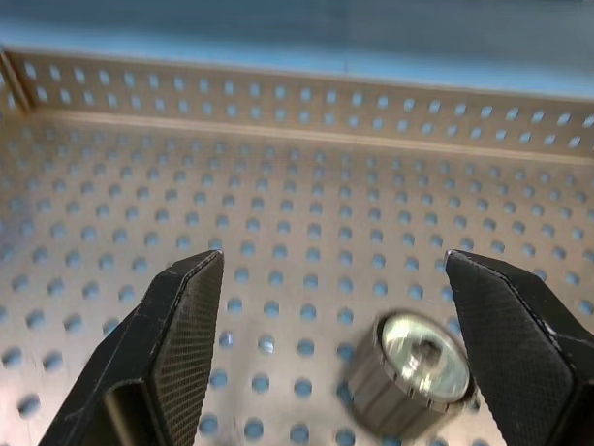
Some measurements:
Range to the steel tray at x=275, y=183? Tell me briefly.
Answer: Looks like 8.3 inches.
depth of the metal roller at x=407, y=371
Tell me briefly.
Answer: About 4.6 inches from the camera.
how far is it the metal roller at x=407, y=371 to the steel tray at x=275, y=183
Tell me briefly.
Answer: 4.9 inches or so.
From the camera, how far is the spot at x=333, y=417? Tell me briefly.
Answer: I'd say 5.1 inches.
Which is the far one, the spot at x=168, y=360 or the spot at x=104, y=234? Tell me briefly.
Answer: The spot at x=104, y=234 is further away.
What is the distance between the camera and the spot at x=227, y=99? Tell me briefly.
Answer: 9.0 inches.
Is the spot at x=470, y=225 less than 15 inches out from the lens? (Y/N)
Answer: Y.
